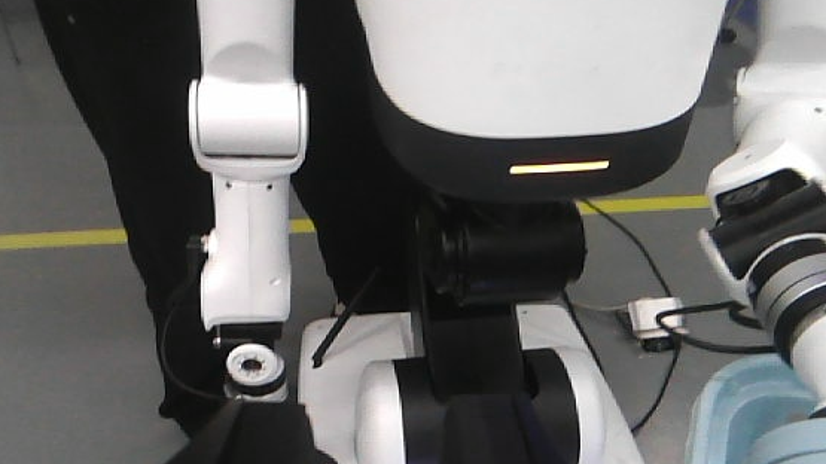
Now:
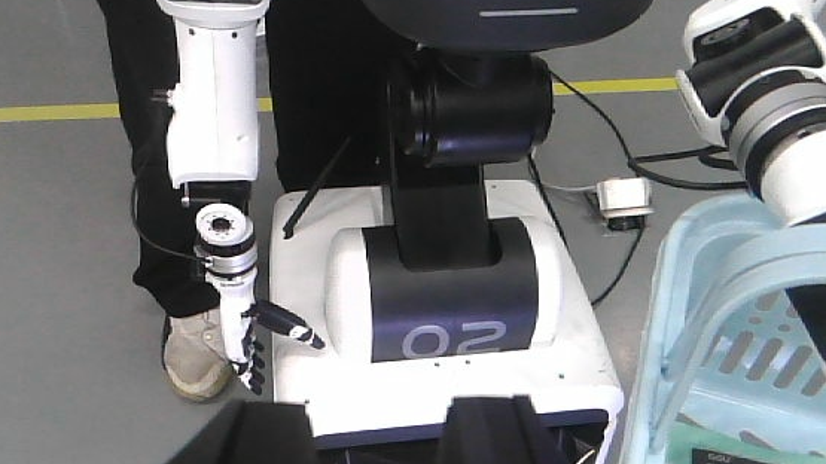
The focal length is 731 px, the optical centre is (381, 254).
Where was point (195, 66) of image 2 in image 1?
[231, 216]
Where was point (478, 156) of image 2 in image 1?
[512, 296]
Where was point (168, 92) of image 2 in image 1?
[203, 239]
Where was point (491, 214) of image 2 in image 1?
[525, 345]
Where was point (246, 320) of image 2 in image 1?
hidden
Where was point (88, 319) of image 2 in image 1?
[116, 448]
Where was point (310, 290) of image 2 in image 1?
[340, 425]
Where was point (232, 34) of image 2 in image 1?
[268, 187]
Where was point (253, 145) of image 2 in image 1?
[285, 287]
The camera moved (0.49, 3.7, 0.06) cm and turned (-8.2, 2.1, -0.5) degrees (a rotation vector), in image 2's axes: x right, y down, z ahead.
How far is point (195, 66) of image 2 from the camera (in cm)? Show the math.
In image 1: (231, 216)
Lens distortion: small
Without the rotation = (231, 216) rotated by (8.2, -2.1, 0.5) degrees = (201, 107)
Parallax in y = 107 - 66 = 41 px
Pixels from centre = 107 - 254 = -147 px
Depth = (focal length * move down - pixels from centre * move ahead) / parallax = (731 * 3.7 - (-147) * 0.06) / 41 = (2704.7 - (-8.82)) / 41 = 2713.52 / 41 = 66.2 cm
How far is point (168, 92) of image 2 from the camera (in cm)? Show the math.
In image 1: (203, 239)
Lens distortion: small
Without the rotation = (203, 239) rotated by (8.2, -2.1, 0.5) degrees = (172, 131)
Parallax in y = 131 - 92 = 39 px
Pixels from centre = 131 - 254 = -123 px
Depth = (focal length * move down - pixels from centre * move ahead) / parallax = (731 * 3.7 - (-123) * 0.06) / 39 = (2704.7 - (-7.38)) / 39 = 2712.08 / 39 = 69.5 cm
